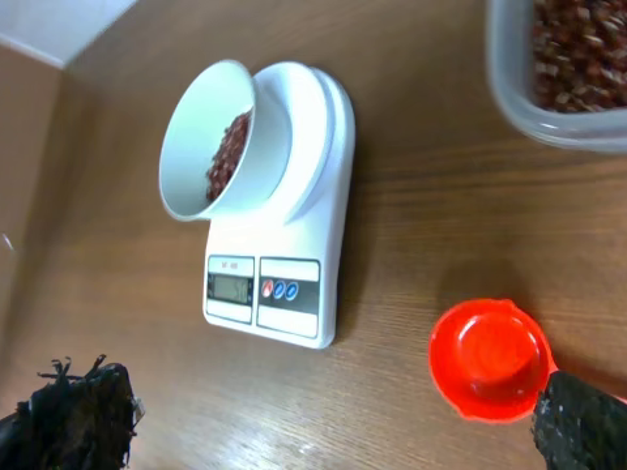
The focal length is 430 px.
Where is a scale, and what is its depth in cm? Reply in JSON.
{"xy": [273, 247], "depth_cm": 33.1}
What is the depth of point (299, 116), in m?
0.316
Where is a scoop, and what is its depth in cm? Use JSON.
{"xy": [491, 358], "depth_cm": 22.0}
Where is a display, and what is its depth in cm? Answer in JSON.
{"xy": [230, 286], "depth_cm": 36.4}
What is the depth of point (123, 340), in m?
0.515
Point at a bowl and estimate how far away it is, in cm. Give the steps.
Location: (224, 95)
Endpoints: (225, 60), (225, 216)
Size in the image = 216 - 60 = 156 px
Real size ~ 11.6 cm
Distance = focal length * real size / size in the image = 430 * 11.6 / 156 = 32.0 cm
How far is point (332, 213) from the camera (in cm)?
30.0
